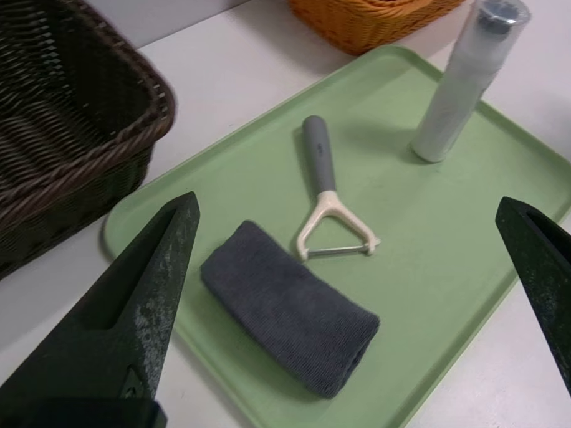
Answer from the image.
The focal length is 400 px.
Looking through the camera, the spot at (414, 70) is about 45.9 cm away.
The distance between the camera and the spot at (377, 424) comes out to 26.7 cm.
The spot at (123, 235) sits 33.2 cm from the camera.
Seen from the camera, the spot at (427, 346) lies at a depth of 29.5 cm.
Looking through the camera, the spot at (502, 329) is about 30.5 cm away.
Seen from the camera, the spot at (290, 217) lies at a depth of 34.8 cm.
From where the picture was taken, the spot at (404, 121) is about 41.4 cm away.
